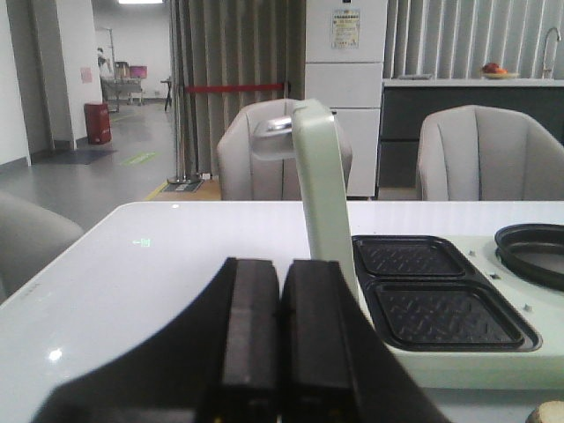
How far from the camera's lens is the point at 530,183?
1.346 meters

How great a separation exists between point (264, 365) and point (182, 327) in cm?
1.8

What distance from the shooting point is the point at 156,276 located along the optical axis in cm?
60.3

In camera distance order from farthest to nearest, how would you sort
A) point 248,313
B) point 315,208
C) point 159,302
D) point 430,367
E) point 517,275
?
1. point 159,302
2. point 517,275
3. point 430,367
4. point 315,208
5. point 248,313

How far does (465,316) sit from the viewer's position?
40.7 cm

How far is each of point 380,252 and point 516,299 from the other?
16.0cm

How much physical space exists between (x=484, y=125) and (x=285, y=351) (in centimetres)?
150.2

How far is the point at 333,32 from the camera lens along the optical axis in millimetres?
3201

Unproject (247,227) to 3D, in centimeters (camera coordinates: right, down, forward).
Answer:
(-6.5, 6.5, 78.5)

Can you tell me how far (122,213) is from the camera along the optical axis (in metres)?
0.863

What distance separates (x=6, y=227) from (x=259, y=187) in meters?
1.044

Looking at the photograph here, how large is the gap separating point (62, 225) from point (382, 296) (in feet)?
1.846

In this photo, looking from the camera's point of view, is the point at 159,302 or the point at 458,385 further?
the point at 159,302

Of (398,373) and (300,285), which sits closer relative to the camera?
(398,373)

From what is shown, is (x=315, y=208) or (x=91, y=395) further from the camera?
(x=315, y=208)

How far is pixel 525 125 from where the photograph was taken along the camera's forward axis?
1.374m

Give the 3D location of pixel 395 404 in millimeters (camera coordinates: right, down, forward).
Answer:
(17, 33, 67)

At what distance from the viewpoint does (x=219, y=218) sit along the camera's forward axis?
83.0 cm

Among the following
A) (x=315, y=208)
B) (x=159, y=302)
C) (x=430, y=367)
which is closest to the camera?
(x=315, y=208)

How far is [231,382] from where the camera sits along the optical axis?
2.84 inches

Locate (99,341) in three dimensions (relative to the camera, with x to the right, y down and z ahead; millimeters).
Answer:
(-194, 158, 460)

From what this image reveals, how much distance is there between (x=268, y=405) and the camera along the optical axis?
7.2 centimetres
